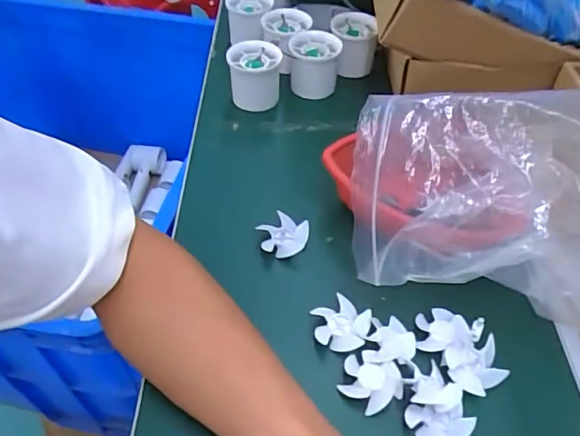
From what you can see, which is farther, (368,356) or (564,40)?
(564,40)

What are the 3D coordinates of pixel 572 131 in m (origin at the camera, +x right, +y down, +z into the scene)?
(0.157, -0.048, 0.283)

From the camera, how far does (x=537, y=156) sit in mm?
295

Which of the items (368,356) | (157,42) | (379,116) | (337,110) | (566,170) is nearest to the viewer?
(566,170)

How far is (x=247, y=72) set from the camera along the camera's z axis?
20.42 inches

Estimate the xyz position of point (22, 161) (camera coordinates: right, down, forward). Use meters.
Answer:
(-0.142, -0.030, 0.271)

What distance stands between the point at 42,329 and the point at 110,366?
0.306 ft

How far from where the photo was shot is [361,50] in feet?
1.843

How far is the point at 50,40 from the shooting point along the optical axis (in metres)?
0.905

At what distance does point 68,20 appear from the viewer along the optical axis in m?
0.874

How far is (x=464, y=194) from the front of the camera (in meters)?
0.295

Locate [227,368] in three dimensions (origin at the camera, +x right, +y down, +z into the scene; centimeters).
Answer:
(-3.7, 8.9, 30.1)

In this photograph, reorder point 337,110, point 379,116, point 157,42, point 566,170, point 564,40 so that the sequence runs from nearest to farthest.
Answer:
point 566,170 → point 379,116 → point 564,40 → point 337,110 → point 157,42

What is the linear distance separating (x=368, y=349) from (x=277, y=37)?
0.353 meters

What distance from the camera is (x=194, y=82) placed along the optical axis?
35.14 inches

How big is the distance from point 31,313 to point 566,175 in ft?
1.013

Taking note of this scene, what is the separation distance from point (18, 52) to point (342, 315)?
0.858m

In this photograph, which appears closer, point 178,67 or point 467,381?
point 467,381

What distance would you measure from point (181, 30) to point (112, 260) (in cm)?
62.4

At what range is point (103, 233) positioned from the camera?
0.301 meters

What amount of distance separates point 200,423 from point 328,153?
0.228 meters

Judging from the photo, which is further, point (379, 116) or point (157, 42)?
point (157, 42)

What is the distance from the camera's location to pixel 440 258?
0.334m
